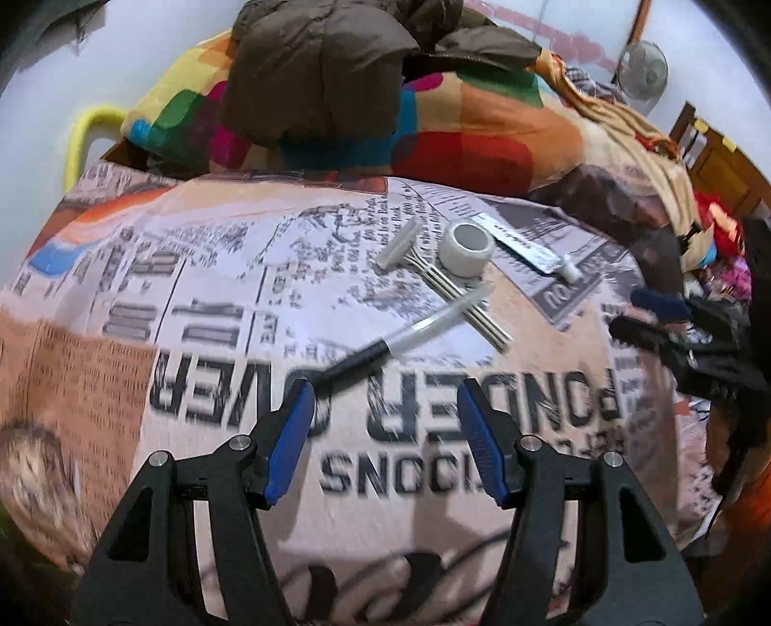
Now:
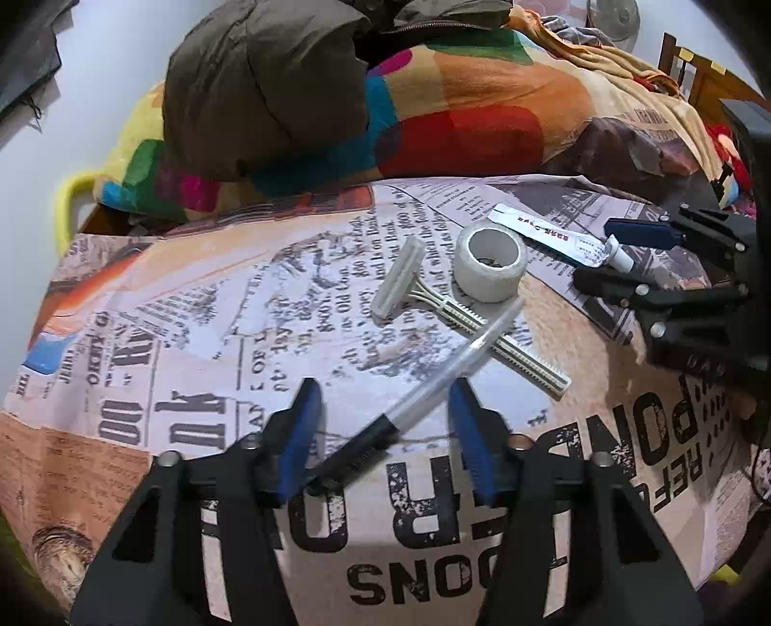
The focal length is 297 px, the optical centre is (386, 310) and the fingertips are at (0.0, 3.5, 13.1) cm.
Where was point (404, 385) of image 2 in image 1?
[390, 318]
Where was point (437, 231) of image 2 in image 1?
[431, 221]
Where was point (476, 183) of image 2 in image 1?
[468, 195]
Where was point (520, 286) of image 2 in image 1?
[485, 271]
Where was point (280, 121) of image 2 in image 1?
[329, 110]
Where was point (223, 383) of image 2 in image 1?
[244, 296]
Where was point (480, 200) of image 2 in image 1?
[468, 207]
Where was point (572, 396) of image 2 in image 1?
[513, 354]
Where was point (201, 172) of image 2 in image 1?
[239, 133]
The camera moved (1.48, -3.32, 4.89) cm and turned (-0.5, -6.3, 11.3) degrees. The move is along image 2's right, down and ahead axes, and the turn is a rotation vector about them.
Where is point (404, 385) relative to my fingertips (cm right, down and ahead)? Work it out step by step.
Match in image 1: (390, 318)
Lens distortion: small
With the camera's turn undone = (390, 318) rotated by (0.5, 6.3, -11.3) degrees = (424, 311)
Disparity in y = 311 - 385 = -74 px
Pixels from centre = 311 - 310 = 1 px
Depth = (focal length * move down - pixels from centre * move ahead) / disparity = (297 * (-3.32) - 1 * 4.89) / (-74) = (-986.04 - 4.89) / (-74) = -990.93 / (-74) = 13.4 cm
Right of the camera = (x - centre x) * depth / focal length = (404 - 386) * 13.4 / 297 = 0.8 cm
Down from the camera = (y - centre y) * depth / focal length = (385 - 310) * 13.4 / 297 = 3.4 cm
From the fingertips = (right, down, depth) - fingertips = (0.8, 3.4, 13.4) - (0.0, 3.5, 13.1) = (0.8, -0.1, 0.3) cm
Between the fingers? yes
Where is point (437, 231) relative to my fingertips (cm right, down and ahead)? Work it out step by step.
Match in image 1: (431, 221)
Lens distortion: too large to triangulate
Depth ~ 17.6 cm
Right of the camera ~ 3.2 cm
Down from the camera ~ -4.9 cm
From the fingertips = (right, down, depth) - fingertips = (3.2, -4.9, 17.6) - (0.0, 3.5, 13.1) = (3.2, -8.4, 4.5) cm
Between the fingers? no
